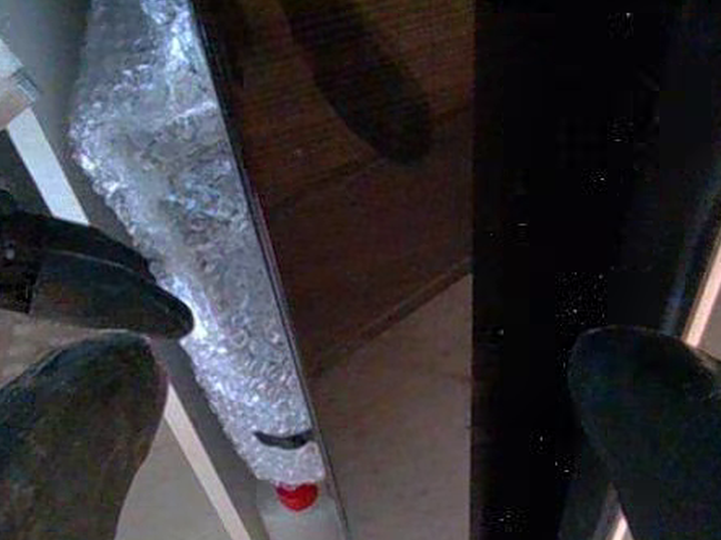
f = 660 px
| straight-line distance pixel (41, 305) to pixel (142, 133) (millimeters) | 90 |
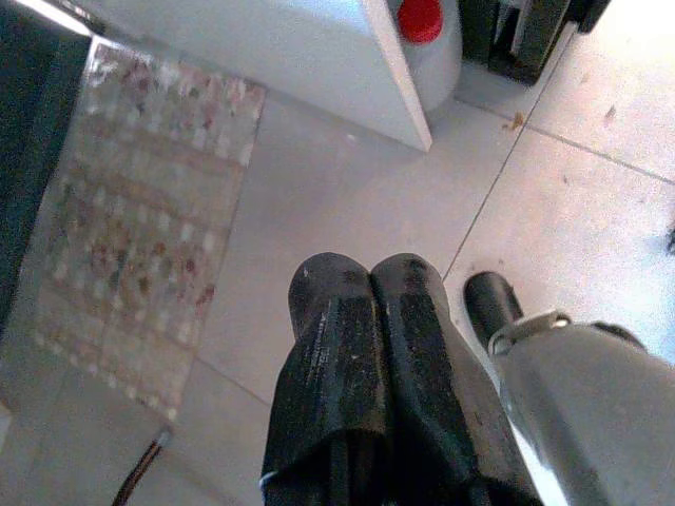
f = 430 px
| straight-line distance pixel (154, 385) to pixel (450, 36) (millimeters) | 752 |
